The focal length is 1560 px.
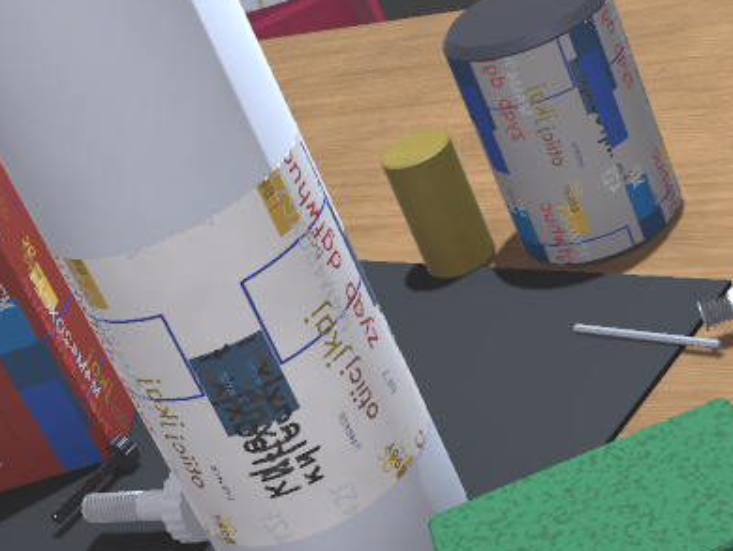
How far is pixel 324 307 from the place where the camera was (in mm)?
488

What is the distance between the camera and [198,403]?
487mm

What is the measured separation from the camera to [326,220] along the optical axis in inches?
19.42

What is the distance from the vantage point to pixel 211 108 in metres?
0.452

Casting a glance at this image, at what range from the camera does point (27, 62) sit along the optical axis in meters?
0.433

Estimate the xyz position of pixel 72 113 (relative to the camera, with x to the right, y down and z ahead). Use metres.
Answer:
(-0.083, -0.046, 0.440)

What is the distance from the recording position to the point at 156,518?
1.992 feet

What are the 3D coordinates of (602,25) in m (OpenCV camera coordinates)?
(0.096, -0.101, 0.629)

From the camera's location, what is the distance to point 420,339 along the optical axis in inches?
26.38

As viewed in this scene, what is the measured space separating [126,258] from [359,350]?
0.084 meters

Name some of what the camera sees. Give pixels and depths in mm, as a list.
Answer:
- bottle [171, 187]: 452 mm

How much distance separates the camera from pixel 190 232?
0.459m
